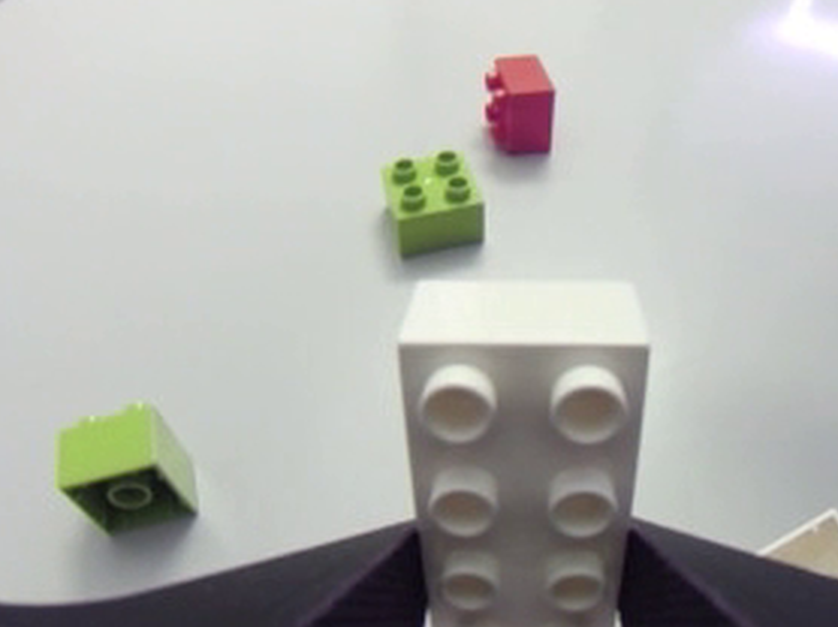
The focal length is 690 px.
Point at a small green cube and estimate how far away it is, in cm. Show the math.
Pixel: (432, 188)
Opposite edges: (391, 210), (477, 193)
Apparent span = sqrt((477 - 391)^2 + (210 - 193)^2) = 88 px
True span: about 3.0 cm
Depth = focal length * true span / apparent span = 690 * 3.0 / 88 = 23.5 cm
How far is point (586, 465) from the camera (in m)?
0.099
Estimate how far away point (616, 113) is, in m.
0.305
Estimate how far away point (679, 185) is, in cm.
27.5
